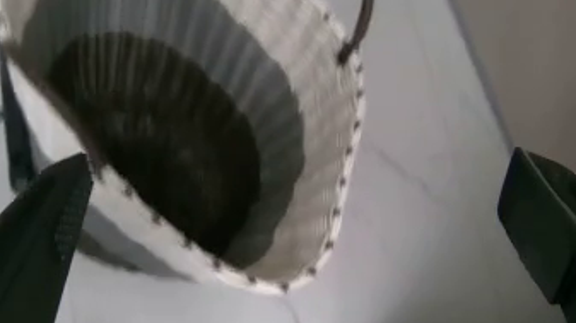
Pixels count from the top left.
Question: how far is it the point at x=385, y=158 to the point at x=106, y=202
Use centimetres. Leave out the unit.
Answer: 72.2

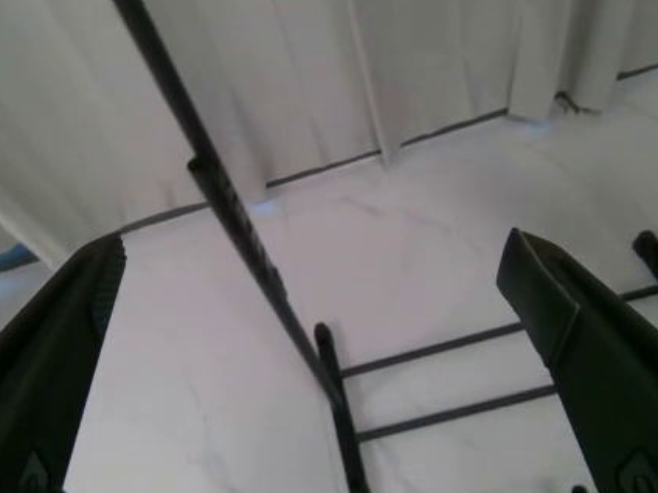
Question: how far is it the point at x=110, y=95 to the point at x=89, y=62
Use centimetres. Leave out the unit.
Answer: 9.4

